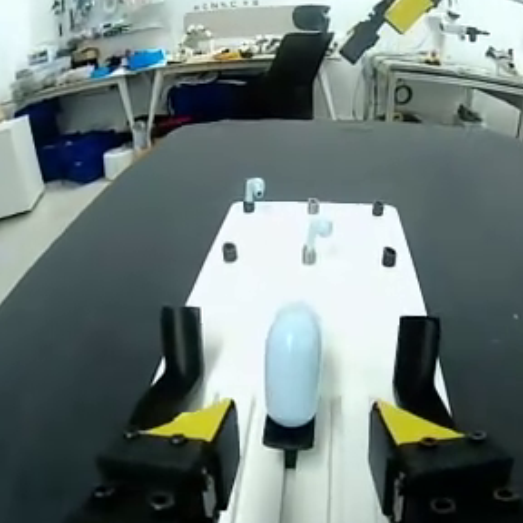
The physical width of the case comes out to 0.8 inches.
